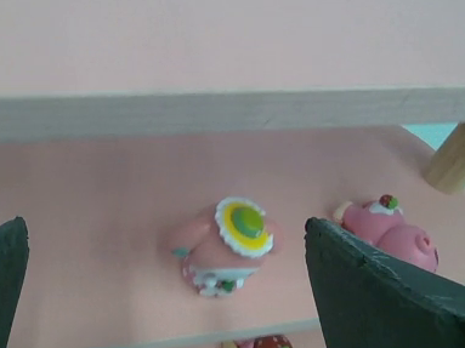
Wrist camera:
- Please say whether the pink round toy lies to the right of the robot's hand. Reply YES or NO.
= YES
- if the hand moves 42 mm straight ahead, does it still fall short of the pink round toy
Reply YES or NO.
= YES
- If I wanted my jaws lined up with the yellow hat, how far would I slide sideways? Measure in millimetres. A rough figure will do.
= right by 38
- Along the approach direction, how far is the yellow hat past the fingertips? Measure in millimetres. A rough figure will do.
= 45
